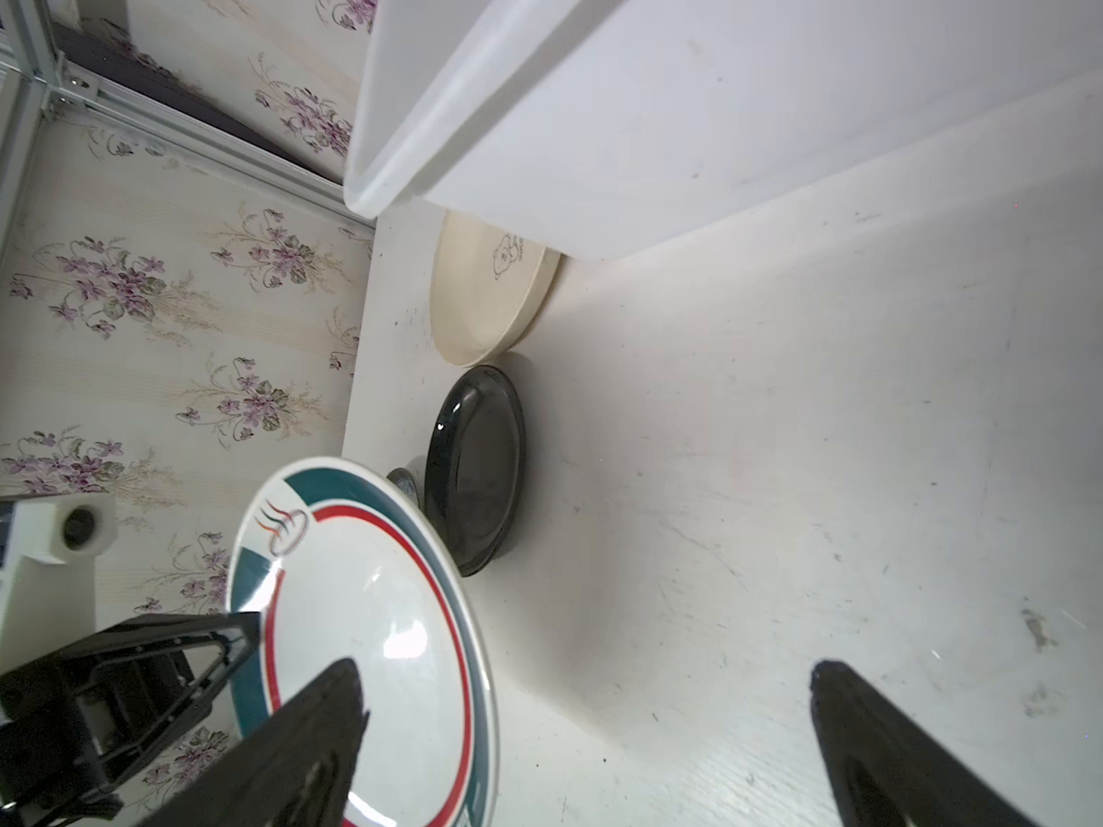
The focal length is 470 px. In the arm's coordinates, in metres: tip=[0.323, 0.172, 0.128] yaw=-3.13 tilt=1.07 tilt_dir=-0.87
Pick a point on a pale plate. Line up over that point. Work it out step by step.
Pale plate: pixel (492, 269)
Spot straight below the gripper: (827, 625)
Offset right in the image ≈ -0.249 m
Offset up in the image ≈ 0.254 m
Image right, in the arm's axes = (cos(yaw), sin(yaw)) = (cos(-3.13), sin(-3.13)) = (-1.000, -0.012)
Image up, in the arm's axes = (-sin(yaw), cos(yaw)) = (0.012, -1.000)
Move = offset right × image right + offset up × image up = -0.249 × (-1.000, -0.012) + 0.254 × (0.012, -1.000) = (0.252, -0.251) m
Goal = tip + move = (0.323, 0.172) + (0.252, -0.251) = (0.575, -0.079) m
Distance to move = √(0.252² + (-0.251)²) = 0.356 m
Already lined up (within 0.02 m)? 0.356 ≥ 0.02, so no
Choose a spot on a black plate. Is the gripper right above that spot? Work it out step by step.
Black plate: pixel (478, 441)
Spot straight below the gripper: (827, 625)
Offset right in the image ≈ -0.255 m
Offset up in the image ≈ 0.108 m
Image right, in the arm's axes = (cos(yaw), sin(yaw)) = (cos(-3.13), sin(-3.13)) = (-1.000, -0.012)
Image up, in the arm's axes = (-sin(yaw), cos(yaw)) = (0.012, -1.000)
Move = offset right × image right + offset up × image up = -0.255 × (-1.000, -0.012) + 0.108 × (0.012, -1.000) = (0.256, -0.105) m
Goal = tip + move = (0.323, 0.172) + (0.256, -0.105) = (0.579, 0.067) m
Distance to move = √(0.256² + (-0.105)²) = 0.277 m
Lined up (within 0.02 m)? 0.277 ≥ 0.02, so no
